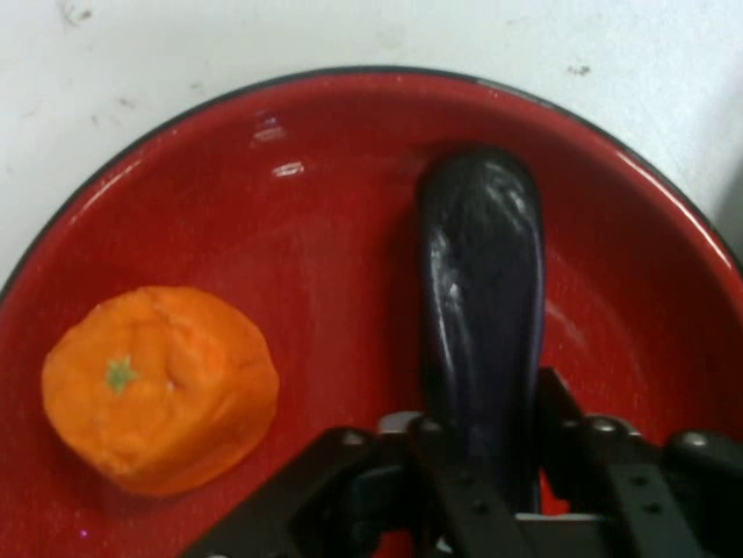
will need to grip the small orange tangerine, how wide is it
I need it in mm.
63 millimeters

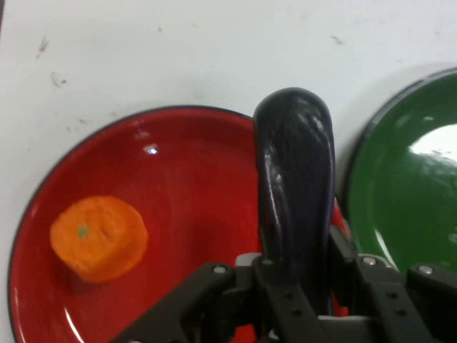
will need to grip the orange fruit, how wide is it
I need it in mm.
60 millimeters

